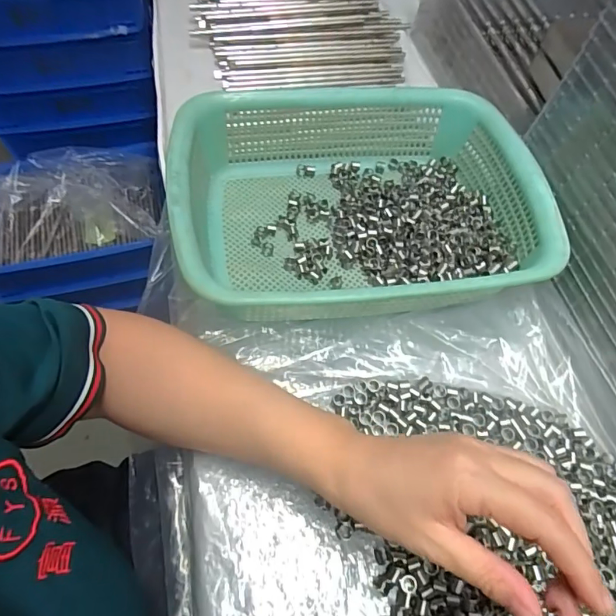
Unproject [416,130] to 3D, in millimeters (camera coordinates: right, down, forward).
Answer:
(106, -175, 458)

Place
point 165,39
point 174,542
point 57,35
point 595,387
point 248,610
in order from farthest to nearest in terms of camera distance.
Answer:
point 57,35, point 165,39, point 595,387, point 174,542, point 248,610

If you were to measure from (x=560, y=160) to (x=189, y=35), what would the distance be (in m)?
0.448

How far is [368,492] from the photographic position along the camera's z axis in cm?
24.2

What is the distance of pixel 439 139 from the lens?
46.7 cm

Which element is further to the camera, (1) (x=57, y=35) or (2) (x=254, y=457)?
(1) (x=57, y=35)

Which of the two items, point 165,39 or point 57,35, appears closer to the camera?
point 165,39

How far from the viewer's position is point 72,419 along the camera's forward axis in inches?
11.87

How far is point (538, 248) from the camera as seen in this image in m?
0.367

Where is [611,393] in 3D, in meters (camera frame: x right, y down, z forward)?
(0.232, 0.065, 0.356)

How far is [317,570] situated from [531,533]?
0.493 feet

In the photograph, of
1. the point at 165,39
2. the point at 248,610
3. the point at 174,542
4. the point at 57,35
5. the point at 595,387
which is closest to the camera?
the point at 248,610

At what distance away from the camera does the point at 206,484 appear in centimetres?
31.8

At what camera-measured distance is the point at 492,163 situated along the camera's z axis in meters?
0.435

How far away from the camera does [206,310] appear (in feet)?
1.254

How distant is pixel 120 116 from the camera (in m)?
1.103

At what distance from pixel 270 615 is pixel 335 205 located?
33.0 cm

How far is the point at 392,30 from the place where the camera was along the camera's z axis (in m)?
0.590

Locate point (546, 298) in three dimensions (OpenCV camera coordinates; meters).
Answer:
(0.204, -0.008, 0.398)

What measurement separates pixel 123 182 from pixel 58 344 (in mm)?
810

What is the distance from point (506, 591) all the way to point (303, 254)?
0.930 feet

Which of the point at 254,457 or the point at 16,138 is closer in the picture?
the point at 254,457

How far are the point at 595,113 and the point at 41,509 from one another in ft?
1.421
